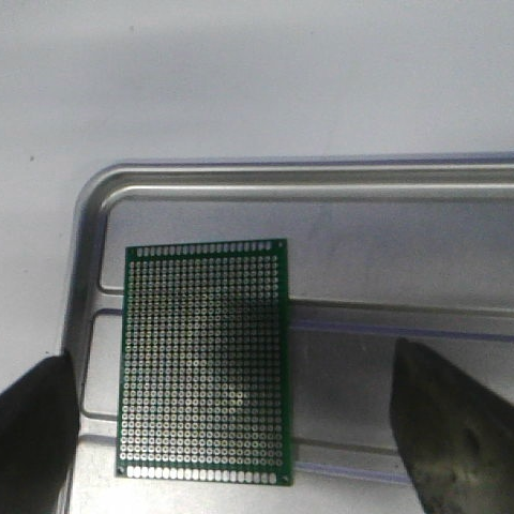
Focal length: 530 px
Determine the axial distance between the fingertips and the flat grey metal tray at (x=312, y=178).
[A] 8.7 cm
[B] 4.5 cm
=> A
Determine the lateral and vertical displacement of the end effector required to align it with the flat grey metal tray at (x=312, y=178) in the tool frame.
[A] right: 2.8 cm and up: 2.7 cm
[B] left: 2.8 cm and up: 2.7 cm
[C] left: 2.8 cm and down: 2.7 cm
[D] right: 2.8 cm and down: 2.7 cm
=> A
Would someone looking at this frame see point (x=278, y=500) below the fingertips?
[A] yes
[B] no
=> A
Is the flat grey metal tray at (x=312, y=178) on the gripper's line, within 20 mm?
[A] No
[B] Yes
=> A
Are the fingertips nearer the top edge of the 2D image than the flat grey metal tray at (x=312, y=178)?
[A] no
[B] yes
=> A
